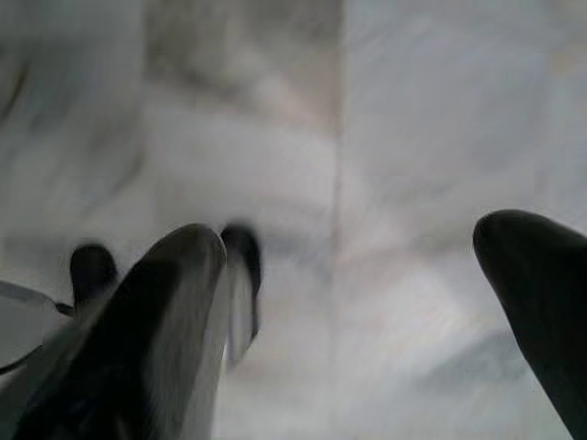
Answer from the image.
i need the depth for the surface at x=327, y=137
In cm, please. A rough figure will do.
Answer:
58 cm
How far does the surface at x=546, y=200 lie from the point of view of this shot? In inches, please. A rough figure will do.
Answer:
23 in
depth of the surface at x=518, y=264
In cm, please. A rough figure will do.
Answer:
8 cm
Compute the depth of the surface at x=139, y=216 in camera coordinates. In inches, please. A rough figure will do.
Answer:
24 in
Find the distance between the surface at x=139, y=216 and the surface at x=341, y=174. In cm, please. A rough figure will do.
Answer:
33 cm
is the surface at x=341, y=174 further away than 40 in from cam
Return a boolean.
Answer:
False
